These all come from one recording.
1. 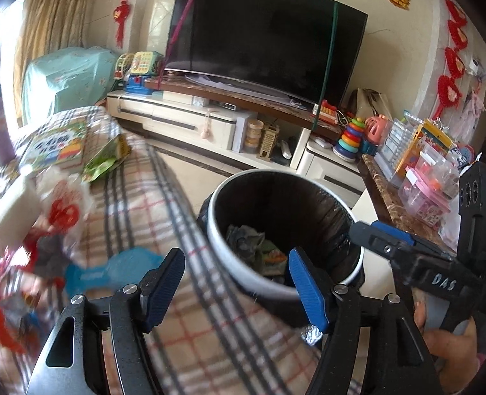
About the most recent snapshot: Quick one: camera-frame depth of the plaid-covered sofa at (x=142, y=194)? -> 0.227 meters
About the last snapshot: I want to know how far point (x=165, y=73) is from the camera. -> 1.199 meters
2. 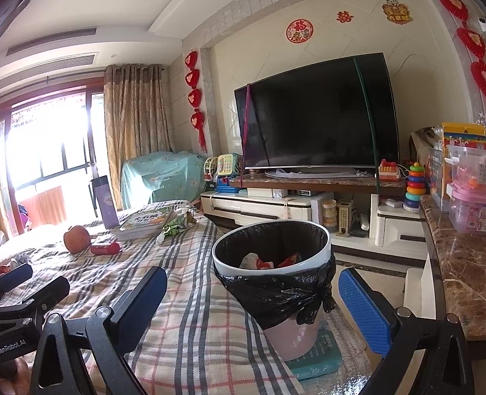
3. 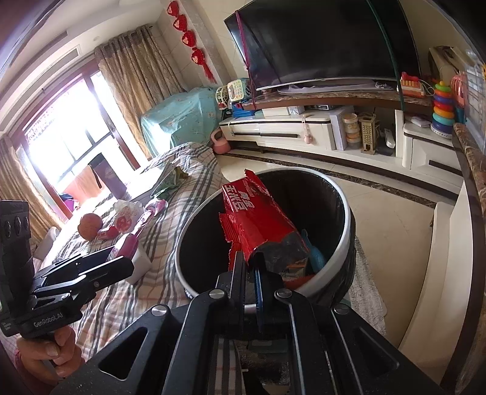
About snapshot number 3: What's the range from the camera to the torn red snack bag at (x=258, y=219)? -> 0.106 meters
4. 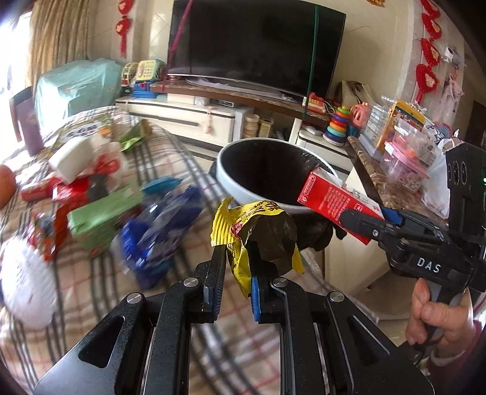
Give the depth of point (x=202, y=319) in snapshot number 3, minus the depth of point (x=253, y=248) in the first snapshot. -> -0.260 meters
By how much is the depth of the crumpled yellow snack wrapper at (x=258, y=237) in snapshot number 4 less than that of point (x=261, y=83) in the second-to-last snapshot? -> 1.149 meters
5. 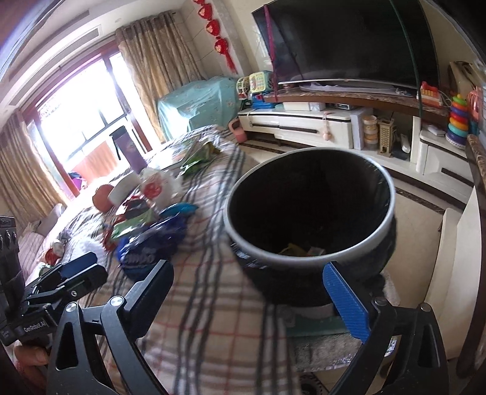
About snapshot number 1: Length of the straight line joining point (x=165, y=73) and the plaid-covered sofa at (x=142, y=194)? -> 1.419 meters
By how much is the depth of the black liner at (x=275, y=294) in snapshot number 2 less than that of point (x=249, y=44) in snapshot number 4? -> 0.672 meters
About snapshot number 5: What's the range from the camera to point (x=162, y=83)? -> 1.932 meters
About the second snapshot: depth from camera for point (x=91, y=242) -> 0.513 meters
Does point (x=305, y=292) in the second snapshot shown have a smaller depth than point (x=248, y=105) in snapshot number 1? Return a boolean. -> True
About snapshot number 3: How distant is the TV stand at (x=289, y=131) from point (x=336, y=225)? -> 1.074 meters
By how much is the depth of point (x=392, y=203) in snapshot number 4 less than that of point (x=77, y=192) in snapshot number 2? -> 2.563 meters
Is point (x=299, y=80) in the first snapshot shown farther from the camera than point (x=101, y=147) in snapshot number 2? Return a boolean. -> False
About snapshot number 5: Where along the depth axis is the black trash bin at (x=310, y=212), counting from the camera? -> 0.320 meters
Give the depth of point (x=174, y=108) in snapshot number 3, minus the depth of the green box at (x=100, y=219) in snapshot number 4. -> 1.595 meters
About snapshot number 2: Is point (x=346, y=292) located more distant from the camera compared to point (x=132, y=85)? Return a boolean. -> False
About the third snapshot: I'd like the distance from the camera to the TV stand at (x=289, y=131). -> 1.124 meters
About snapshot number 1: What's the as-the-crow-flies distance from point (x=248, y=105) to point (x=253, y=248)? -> 0.875 meters
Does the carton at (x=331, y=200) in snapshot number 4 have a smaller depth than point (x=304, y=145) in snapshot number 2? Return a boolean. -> True
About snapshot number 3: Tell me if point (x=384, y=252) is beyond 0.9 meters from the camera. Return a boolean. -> False
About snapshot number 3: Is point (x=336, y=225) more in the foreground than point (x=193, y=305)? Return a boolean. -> False
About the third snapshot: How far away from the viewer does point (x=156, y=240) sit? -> 0.288 meters
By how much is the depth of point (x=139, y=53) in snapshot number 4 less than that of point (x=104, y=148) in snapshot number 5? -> 1.568 meters
